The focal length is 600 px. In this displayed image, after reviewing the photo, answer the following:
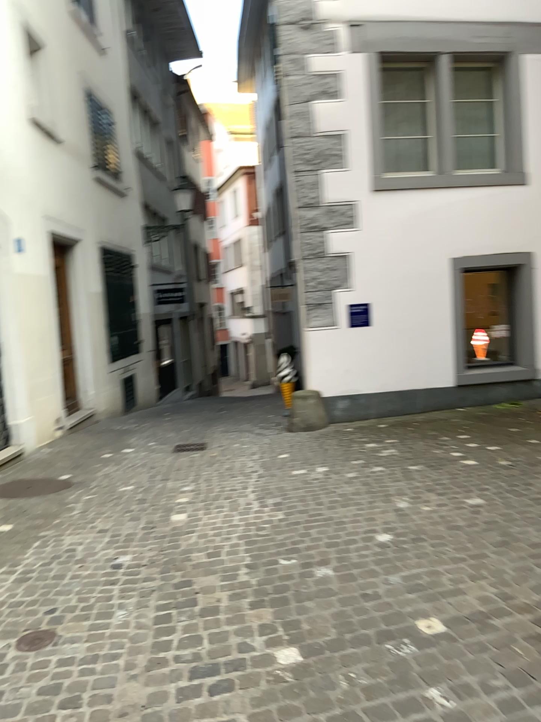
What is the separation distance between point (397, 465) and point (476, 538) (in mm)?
1643

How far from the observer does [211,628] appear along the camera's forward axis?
258 cm

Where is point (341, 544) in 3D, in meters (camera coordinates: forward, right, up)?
(3.34, 0.40, -1.06)

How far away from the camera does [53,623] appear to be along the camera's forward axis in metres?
2.74

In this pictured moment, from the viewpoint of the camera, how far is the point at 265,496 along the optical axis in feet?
14.5

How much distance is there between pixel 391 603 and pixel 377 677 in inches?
20.1

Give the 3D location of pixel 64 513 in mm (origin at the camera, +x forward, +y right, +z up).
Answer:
(4391, -1490, -1167)

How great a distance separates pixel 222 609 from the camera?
274cm

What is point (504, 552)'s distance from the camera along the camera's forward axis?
3.01m

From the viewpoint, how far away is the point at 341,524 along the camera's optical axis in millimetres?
3652

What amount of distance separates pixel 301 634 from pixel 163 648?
0.57 m

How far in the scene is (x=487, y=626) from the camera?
7.75 feet

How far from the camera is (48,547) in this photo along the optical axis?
12.2 feet

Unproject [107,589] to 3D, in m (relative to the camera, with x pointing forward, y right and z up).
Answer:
(3.06, -0.82, -1.20)

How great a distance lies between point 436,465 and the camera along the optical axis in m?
4.70
